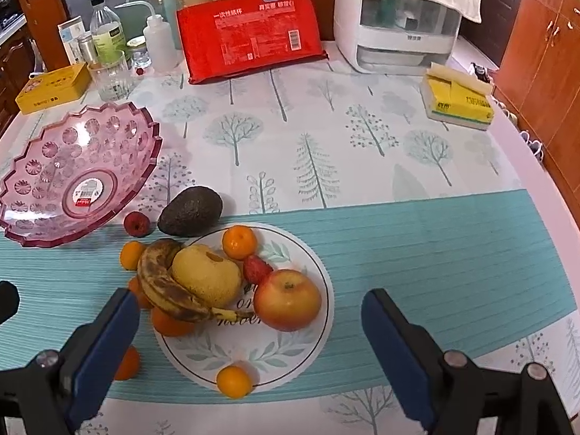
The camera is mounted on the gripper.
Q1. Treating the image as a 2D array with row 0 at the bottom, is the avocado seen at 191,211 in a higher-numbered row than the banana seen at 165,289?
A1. Yes.

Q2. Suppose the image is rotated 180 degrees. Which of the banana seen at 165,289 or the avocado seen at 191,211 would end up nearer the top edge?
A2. The banana.

